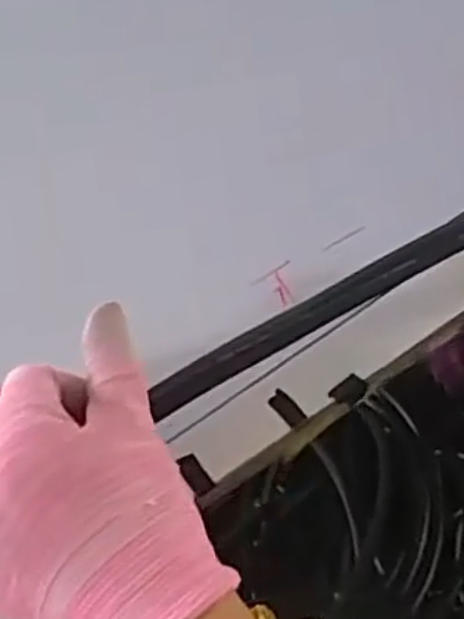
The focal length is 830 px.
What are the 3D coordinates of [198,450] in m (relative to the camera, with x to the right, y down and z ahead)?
(-0.014, 0.061, 0.364)

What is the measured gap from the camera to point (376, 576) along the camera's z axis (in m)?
0.733

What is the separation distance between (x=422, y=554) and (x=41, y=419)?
54.4cm

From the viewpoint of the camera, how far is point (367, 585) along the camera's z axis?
0.724 m

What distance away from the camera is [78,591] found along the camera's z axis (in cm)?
29.7

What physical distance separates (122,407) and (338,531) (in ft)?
1.707

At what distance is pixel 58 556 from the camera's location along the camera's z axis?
0.294 meters

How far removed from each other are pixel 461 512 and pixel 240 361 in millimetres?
583

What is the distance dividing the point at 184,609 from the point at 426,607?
1.604 ft

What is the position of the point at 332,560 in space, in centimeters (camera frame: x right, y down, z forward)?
(9.3, 22.9, 76.5)

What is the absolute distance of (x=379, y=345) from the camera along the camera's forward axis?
0.383 meters

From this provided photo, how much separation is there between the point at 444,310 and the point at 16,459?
0.209m

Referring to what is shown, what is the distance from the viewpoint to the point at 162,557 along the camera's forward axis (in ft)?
0.980

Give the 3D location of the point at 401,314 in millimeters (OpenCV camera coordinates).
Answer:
(81, 2, 389)

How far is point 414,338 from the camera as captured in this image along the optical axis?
38.9cm

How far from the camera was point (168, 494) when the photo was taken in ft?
1.010

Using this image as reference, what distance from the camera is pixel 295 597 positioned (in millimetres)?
724
